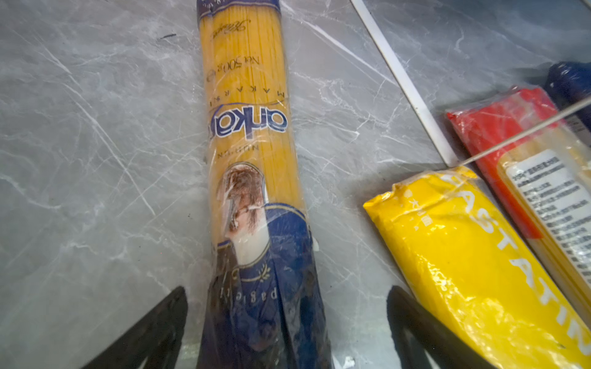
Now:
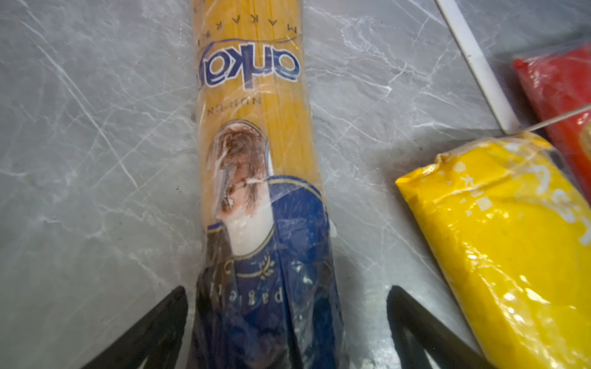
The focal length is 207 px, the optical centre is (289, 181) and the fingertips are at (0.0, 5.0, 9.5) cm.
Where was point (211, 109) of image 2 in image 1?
[220, 153]
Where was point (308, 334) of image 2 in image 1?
[297, 322]
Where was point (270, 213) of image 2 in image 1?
[266, 231]
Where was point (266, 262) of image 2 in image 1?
[263, 269]
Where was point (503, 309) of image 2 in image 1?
[447, 303]
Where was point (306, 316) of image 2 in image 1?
[295, 309]
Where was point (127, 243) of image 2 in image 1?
[145, 263]
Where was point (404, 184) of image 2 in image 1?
[369, 207]
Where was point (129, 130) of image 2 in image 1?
[149, 168]
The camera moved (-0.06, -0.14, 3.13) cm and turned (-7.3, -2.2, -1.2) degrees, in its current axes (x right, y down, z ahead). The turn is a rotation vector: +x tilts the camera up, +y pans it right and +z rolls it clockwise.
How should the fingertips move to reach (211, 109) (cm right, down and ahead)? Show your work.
Same point in image 1: (220, 153)
Lens distortion: small
With the camera's turn undone = (220, 153) rotated by (7.3, 2.2, 1.2) degrees = (228, 125)
Disparity in x = 228 - 211 = 17 px
Pixels from centre = 228 - 289 = -61 px
Depth = (focal length * move right - pixels from centre * move ahead) / disparity = (207 * (-0.06) - (-61) * 3.13) / 17 = (-12.42 - (-190.93)) / 17 = 178.51 / 17 = 10.5 cm
Right of the camera ≈ -4.0 cm
Down from the camera ≈ -3.4 cm
From the fingertips = (right, down, depth) - fingertips = (-4.0, -3.4, 10.5) - (0.0, 5.0, 9.5) = (-4.0, -8.4, 1.0) cm
If I closed now, would that point be between the fingertips? no
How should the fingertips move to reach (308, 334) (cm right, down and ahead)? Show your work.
Same point in image 1: (297, 322)
Lens distortion: small
With the camera's turn undone = (297, 322) rotated by (7.3, 2.2, 1.2) degrees = (302, 287)
Disparity in y = 287 - 334 = -47 px
Pixels from centre = 287 - 181 = 106 px
Depth = (focal length * move down - pixels from centre * move ahead) / disparity = (207 * (-0.14) - 106 * 3.13) / (-47) = (-28.98 - 331.78) / (-47) = -360.76 / (-47) = 7.7 cm
Right of the camera ≈ 0.7 cm
Down from the camera ≈ 5.3 cm
From the fingertips = (right, down, depth) - fingertips = (0.7, 5.3, 7.7) - (0.0, 5.0, 9.5) = (0.7, 0.3, -1.8) cm
If I closed now, would that point be between the fingertips? yes
